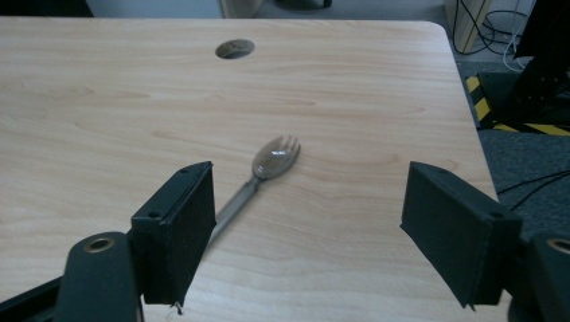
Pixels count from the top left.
Which is the far one, pixel (x=393, y=269) or the grey metal spork seen at (x=276, y=157)? The grey metal spork seen at (x=276, y=157).
Depth estimate for pixel (x=390, y=227), please. (Unit: mm) 188 mm.
State how much farther from the camera pixel (x=219, y=22) is than pixel (x=502, y=273). (Unit: mm) 349 mm.
How long would a straight line from pixel (x=563, y=150) to pixel (x=393, y=269) be? (Unit: mm) 1288 mm.
depth from camera for pixel (x=386, y=248)
(Unit: mm) 179 mm.
which is deeper pixel (x=320, y=259) or pixel (x=563, y=150) Pixel (x=563, y=150).
In the actual world, pixel (x=386, y=248) is how far from pixel (x=502, y=273)? (Unit: mm) 118 mm.
